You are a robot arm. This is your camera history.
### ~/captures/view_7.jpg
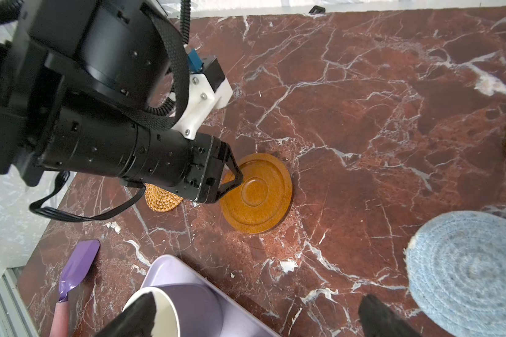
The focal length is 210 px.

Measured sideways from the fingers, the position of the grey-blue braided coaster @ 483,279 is 21 cm to the right.
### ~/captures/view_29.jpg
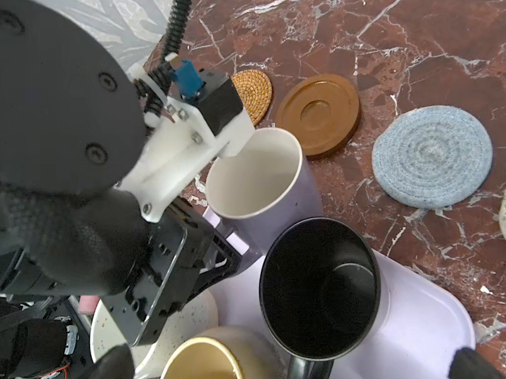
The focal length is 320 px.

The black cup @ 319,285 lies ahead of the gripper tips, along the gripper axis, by 17 cm.
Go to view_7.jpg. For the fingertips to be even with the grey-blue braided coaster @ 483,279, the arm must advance 6 cm.
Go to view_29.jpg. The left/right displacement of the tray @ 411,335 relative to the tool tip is 11 cm to the right.
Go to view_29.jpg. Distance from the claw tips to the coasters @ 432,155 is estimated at 28 cm.
